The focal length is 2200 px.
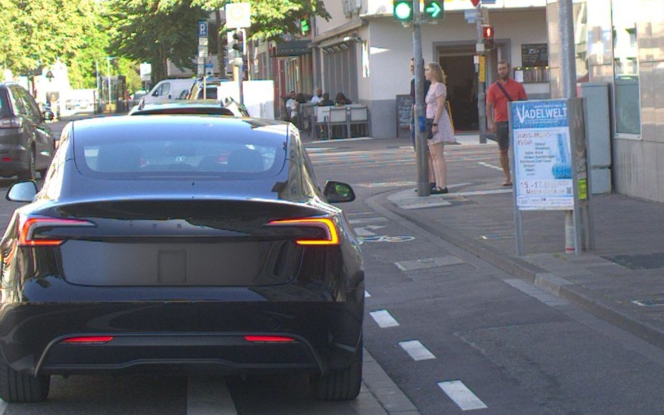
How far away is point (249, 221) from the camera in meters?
10.2

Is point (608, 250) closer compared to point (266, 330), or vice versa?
point (266, 330)

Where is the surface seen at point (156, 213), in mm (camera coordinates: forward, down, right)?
(10153, 29, -811)

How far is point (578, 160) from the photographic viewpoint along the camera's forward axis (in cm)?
1778

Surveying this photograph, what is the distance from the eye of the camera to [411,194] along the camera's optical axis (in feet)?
102

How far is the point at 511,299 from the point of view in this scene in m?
16.0

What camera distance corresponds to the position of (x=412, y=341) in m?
14.2

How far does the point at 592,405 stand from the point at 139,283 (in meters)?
2.31

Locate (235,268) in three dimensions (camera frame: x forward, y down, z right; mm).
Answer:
(10170, 279, -443)

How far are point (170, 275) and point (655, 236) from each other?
1069 cm

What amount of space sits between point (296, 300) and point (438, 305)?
590 cm

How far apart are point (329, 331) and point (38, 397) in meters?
1.51

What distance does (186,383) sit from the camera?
399 inches

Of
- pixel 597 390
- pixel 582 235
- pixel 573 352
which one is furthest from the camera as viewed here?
pixel 582 235

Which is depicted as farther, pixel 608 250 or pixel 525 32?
pixel 525 32

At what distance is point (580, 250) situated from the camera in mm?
19082

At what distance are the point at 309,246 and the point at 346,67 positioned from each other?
64.1 metres

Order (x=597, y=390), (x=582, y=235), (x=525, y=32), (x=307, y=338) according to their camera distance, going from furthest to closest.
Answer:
(x=525, y=32) > (x=582, y=235) > (x=597, y=390) > (x=307, y=338)

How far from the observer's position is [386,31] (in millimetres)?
58456

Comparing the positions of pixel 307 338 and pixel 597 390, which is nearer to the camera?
pixel 307 338

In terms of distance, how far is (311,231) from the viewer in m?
10.2

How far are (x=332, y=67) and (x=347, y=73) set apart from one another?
3.62 m

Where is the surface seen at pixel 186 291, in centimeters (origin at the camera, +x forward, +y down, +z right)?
(1012, 38, -66)
